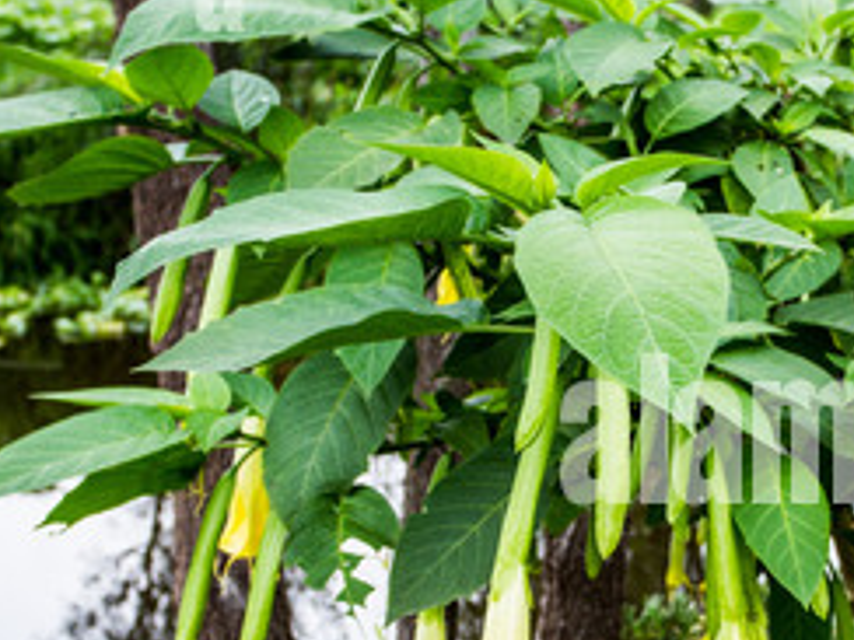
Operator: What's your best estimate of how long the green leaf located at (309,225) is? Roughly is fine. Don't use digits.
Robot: twenty-eight centimetres
